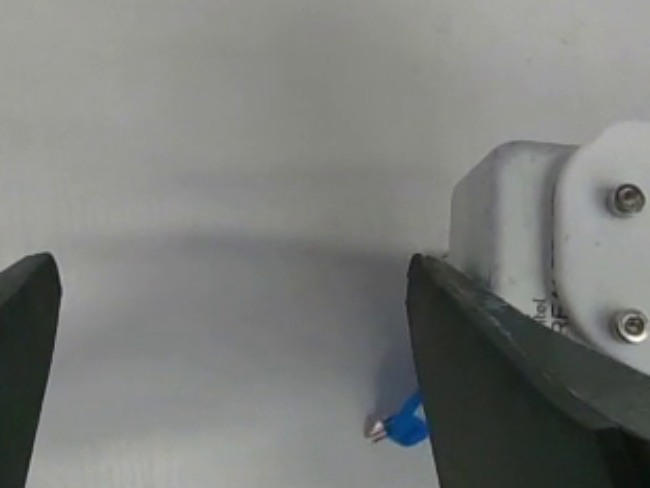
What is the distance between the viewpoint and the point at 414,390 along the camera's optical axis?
29.9cm

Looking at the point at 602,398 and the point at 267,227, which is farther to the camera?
the point at 267,227

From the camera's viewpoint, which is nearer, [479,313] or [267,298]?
[479,313]

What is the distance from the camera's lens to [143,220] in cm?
25.5

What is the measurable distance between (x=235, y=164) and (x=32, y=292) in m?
0.149

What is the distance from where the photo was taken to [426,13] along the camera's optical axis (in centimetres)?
32.5

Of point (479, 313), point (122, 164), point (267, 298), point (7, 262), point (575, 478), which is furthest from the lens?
point (267, 298)

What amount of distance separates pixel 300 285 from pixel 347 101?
0.232 feet

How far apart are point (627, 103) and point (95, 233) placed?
0.824ft

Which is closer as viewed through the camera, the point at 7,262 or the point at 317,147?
the point at 7,262

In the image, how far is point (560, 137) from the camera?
1.161 ft

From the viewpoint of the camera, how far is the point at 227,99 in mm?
275

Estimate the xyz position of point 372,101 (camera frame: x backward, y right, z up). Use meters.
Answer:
(-0.306, 0.017, 0.053)

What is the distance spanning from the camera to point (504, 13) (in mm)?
347

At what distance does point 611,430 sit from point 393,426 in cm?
21.4

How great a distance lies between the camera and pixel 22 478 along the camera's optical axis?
5.01 inches

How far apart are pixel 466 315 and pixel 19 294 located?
0.215 ft

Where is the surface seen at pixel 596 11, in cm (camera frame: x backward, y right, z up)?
(-37.7, 12.2, 10.5)

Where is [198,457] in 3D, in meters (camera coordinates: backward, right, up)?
(-0.255, -0.039, -0.065)

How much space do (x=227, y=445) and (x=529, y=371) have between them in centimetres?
18.0

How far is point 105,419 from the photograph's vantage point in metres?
0.242

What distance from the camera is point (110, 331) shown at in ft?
0.805

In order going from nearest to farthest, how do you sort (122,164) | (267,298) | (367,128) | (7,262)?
(7,262) < (122,164) < (267,298) < (367,128)
